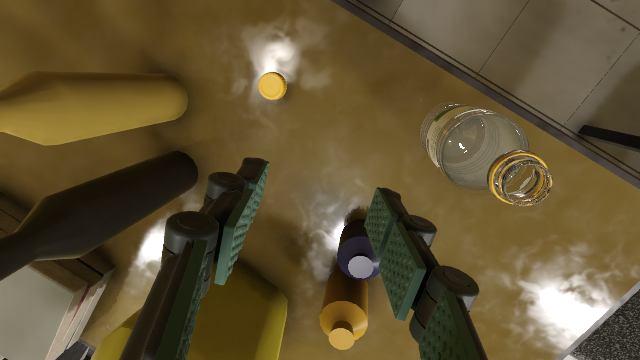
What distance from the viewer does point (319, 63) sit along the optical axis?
392 millimetres

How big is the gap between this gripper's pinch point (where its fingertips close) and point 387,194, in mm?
37

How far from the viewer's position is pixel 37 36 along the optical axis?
0.428 metres

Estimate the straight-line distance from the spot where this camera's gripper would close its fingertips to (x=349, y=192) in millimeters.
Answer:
263

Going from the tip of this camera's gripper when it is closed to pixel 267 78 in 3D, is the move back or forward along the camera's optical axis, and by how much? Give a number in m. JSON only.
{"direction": "forward", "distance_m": 0.223}

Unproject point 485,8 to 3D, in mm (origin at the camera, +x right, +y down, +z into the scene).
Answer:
(465, -482, 975)

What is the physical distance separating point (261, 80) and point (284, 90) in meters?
0.028

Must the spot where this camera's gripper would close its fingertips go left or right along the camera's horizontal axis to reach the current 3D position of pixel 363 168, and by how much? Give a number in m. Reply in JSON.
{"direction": "right", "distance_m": 0.053}

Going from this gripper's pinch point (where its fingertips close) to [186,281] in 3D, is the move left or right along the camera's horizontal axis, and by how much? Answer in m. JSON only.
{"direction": "left", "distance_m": 0.032}

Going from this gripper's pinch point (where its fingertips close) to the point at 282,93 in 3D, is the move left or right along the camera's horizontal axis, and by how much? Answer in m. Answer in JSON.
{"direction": "left", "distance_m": 0.042}

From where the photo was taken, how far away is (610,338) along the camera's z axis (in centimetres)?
69.9

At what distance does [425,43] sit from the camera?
1021 mm

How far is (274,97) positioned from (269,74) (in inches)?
1.01

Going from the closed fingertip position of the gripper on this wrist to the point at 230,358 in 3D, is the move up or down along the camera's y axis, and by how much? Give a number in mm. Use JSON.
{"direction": "down", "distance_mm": 156}

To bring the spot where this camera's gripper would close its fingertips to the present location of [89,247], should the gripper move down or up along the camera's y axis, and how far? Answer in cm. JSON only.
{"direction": "down", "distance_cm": 4.0}

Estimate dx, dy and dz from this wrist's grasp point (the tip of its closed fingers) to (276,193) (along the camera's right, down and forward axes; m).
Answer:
(-0.055, 0.002, 0.274)

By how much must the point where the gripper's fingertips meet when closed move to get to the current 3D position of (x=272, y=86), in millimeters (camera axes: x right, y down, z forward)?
(-53, -121, 224)

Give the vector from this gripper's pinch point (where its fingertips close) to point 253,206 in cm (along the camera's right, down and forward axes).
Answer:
(-2.9, -0.3, -1.3)

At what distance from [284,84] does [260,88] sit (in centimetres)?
2.8

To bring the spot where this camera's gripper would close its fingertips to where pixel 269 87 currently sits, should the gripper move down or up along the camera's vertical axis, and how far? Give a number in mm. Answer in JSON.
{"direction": "up", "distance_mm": 120}
